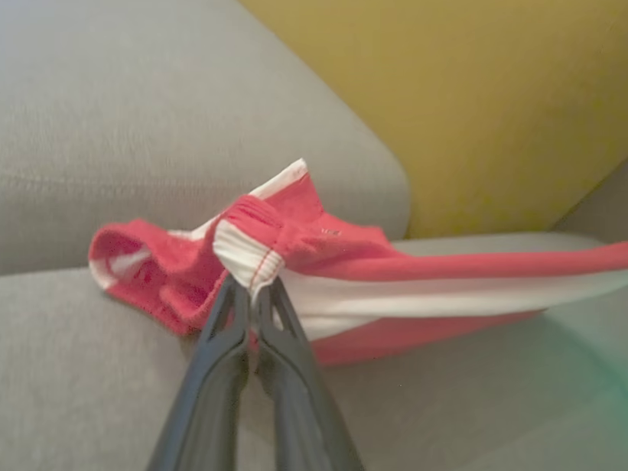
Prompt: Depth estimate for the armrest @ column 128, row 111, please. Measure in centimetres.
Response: roughly 35.2 cm

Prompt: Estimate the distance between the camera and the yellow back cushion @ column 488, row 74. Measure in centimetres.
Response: roughly 53.0 cm

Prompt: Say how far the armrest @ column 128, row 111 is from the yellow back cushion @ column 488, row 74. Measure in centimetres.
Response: roughly 45.2 cm

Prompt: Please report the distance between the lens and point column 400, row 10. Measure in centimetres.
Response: roughly 63.3 cm

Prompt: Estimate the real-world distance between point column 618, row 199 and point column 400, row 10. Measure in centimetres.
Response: roughly 48.0 cm

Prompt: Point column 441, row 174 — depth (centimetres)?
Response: roughly 59.3 cm

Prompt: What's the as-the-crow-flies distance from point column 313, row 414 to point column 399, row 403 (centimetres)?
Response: roughly 15.2 cm

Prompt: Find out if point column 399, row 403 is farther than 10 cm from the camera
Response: yes

